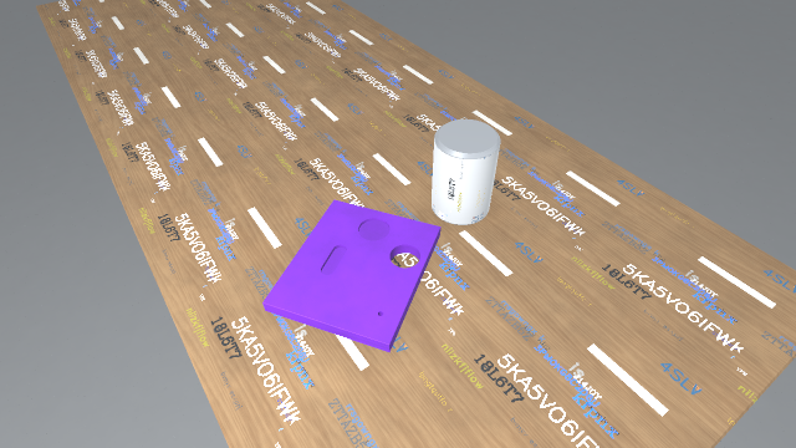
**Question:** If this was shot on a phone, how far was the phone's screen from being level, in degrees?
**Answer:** approx. 44 degrees

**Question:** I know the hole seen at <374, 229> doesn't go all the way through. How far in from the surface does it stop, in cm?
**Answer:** approx. 0.4cm

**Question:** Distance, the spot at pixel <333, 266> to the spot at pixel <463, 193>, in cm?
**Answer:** approx. 16.9cm

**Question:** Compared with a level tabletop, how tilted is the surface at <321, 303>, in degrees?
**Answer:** approx. 0 degrees

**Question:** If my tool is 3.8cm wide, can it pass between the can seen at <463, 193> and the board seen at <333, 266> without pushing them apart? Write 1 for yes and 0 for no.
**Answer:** 0

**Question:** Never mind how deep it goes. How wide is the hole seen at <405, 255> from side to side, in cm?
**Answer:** approx. 3.5cm

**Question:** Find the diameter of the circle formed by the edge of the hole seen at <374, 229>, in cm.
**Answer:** approx. 3.8cm

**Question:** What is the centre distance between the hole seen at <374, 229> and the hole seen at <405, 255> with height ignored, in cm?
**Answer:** approx. 5.6cm

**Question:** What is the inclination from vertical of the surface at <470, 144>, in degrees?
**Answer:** approx. 90 degrees

